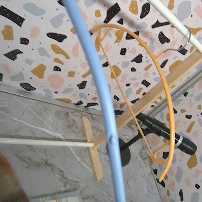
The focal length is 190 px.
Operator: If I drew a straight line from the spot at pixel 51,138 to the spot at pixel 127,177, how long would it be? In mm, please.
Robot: It comes to 297 millimeters.
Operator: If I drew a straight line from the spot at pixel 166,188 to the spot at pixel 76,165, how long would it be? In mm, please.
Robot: It comes to 446 millimeters.
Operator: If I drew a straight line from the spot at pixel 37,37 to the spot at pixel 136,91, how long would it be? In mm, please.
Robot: It comes to 421 millimeters.
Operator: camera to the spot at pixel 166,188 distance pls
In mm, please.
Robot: Estimated at 769 millimeters.
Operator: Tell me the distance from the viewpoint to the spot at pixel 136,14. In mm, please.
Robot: Roughly 524 millimeters from the viewpoint.
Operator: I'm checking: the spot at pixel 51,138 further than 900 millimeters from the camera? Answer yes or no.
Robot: no
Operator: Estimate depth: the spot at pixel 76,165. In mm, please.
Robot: Approximately 570 millimeters.
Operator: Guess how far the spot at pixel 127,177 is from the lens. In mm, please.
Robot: Estimated at 664 millimeters.
